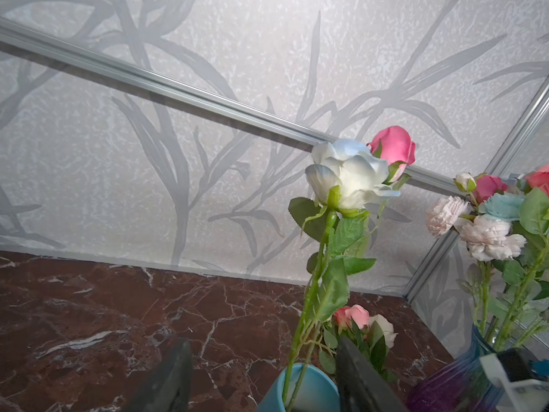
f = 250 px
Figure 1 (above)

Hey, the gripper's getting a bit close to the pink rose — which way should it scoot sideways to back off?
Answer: left
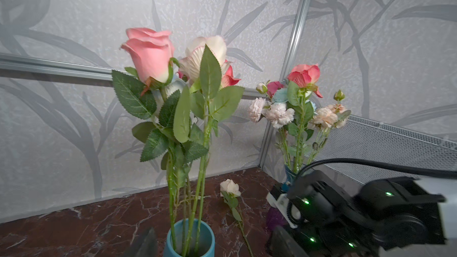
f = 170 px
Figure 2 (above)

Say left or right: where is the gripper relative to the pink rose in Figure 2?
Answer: right
